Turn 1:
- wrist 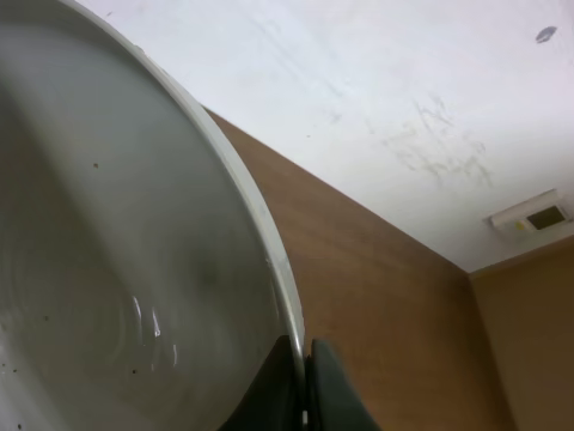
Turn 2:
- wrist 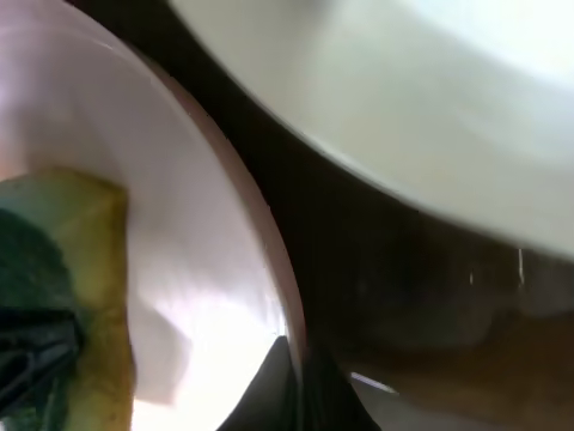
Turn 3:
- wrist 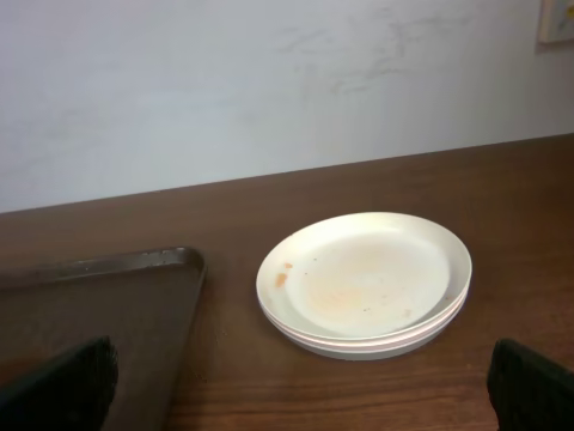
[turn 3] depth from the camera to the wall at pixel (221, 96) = 57.8 centimetres
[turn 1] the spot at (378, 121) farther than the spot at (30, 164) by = 37.8 centimetres
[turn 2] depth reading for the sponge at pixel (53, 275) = 11.5 centimetres
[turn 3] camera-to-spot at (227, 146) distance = 61.9 centimetres
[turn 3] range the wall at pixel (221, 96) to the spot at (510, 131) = 44.3 centimetres
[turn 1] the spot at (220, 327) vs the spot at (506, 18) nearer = the spot at (220, 327)
